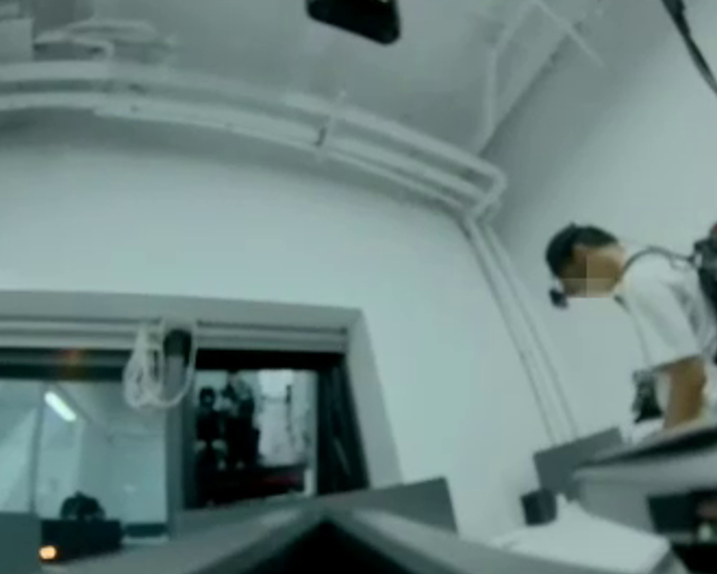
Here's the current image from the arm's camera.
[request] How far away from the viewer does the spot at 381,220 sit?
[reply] The depth is 80.0 in.
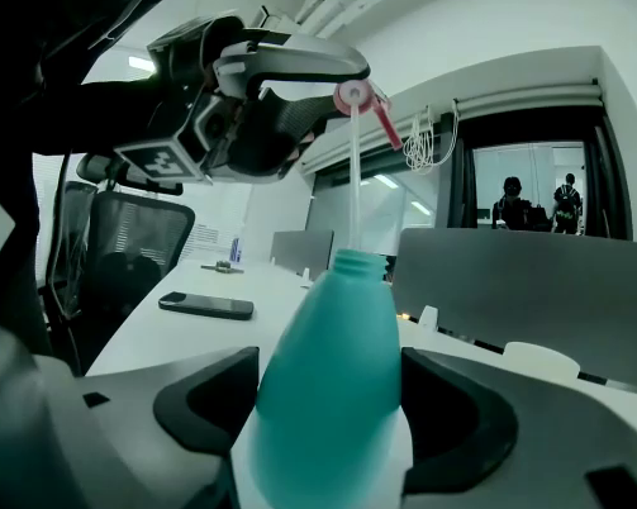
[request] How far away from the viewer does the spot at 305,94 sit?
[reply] The depth is 67.2 in.
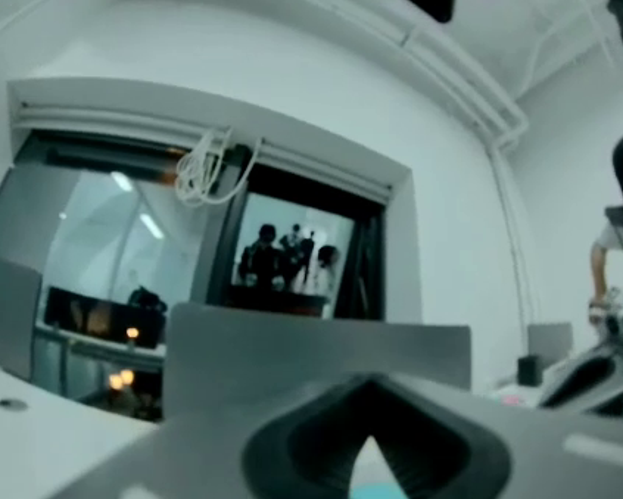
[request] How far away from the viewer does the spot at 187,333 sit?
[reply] The depth is 15.5 in.
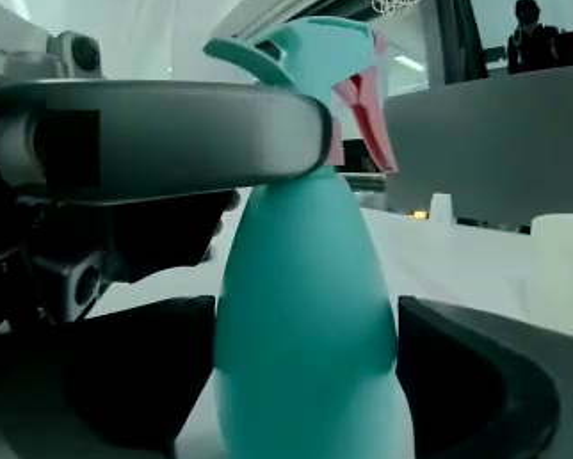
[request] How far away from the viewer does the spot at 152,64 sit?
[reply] The depth is 54.4 in.
